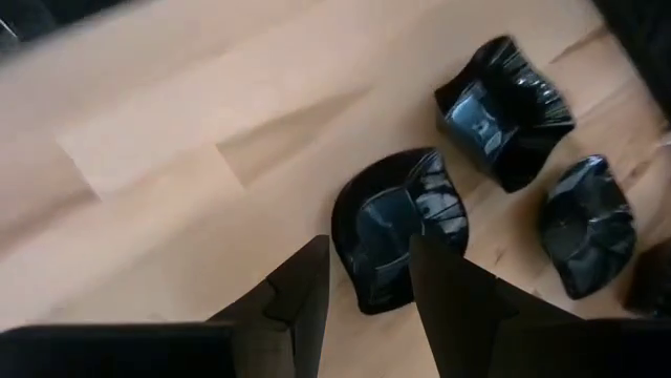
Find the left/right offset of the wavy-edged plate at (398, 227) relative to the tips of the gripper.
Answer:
It's 2.4 cm right.
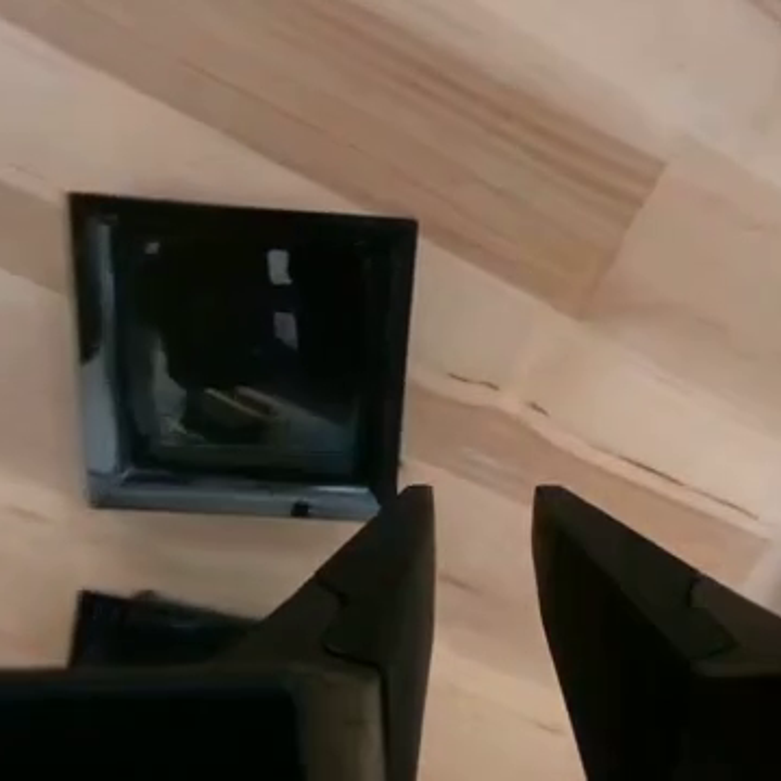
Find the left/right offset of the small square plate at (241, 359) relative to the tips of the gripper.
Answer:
It's 4.8 cm left.
